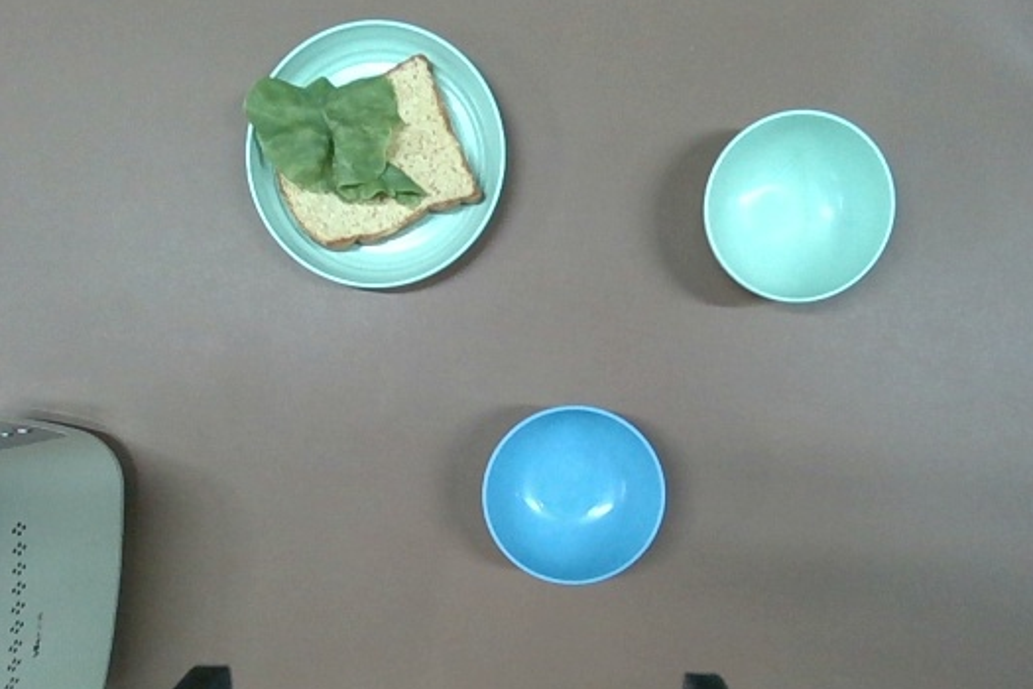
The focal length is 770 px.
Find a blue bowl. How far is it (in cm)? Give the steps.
Position in the image: (575, 481)
Endpoints: (483, 495), (664, 495)
Apparent size = 664 − 483 = 181 px
True size ≈ 13.9 cm
Depth = focal length × true size ÷ apparent size = 770 × 13.9 ÷ 181 = 59.1 cm
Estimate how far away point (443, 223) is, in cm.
60.0
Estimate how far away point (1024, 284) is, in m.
0.592
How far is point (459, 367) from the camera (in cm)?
61.9
